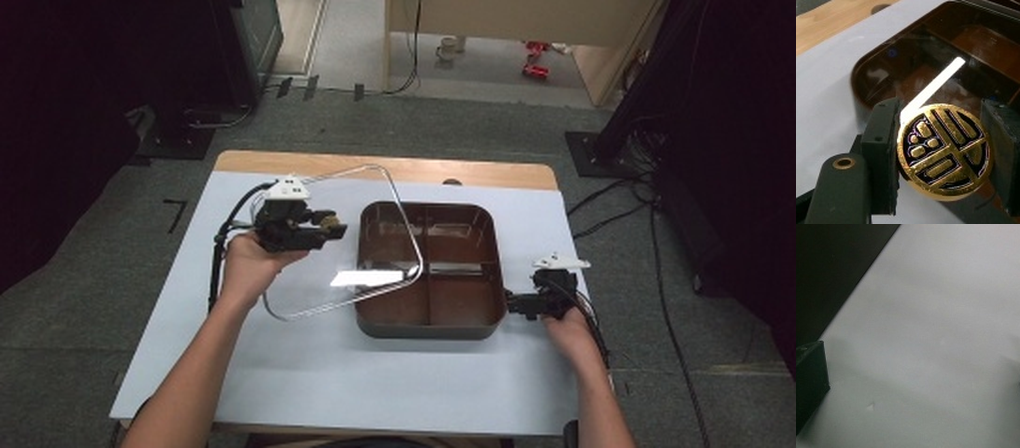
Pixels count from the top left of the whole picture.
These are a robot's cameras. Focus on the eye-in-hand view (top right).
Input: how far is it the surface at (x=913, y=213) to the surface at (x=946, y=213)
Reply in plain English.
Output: Close to 1.1 in.
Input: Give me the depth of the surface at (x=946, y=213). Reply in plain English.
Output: It's about 9.0 in away.
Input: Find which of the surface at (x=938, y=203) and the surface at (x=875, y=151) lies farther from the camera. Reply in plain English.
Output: The surface at (x=938, y=203) is the farther one.
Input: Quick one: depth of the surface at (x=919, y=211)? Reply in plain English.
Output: That's 9.0 in.
